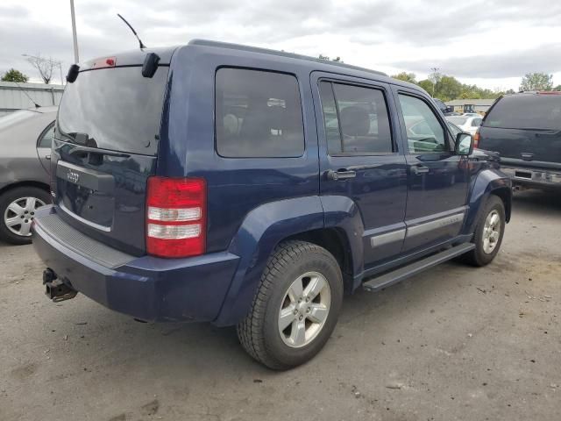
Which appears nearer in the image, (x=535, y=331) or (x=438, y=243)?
(x=535, y=331)

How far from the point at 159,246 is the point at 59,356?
1.35 m

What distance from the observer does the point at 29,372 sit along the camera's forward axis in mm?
2766

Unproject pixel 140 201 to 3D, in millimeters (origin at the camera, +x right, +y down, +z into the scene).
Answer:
(-721, -47, 2303)

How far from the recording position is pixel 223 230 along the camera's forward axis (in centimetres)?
236

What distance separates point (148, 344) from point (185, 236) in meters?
1.28

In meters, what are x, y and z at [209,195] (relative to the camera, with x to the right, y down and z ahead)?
(-0.36, -0.08, 2.28)

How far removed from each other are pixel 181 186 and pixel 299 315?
1150 millimetres

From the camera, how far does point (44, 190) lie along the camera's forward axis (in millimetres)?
5074

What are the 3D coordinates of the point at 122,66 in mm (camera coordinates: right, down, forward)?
(-928, -845, 2617)

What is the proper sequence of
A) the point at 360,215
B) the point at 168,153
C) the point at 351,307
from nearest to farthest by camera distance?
1. the point at 168,153
2. the point at 360,215
3. the point at 351,307

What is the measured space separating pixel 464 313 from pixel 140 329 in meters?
2.61

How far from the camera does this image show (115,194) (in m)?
2.44

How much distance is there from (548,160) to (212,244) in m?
6.64

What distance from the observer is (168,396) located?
2578mm

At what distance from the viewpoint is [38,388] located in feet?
8.57

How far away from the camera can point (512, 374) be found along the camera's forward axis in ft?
9.34

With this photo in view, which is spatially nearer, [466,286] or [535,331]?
[535,331]

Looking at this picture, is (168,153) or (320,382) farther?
(320,382)

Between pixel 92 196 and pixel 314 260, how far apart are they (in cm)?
138

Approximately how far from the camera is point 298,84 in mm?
2793

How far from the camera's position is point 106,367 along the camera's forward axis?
284cm

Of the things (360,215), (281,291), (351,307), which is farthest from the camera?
(351,307)
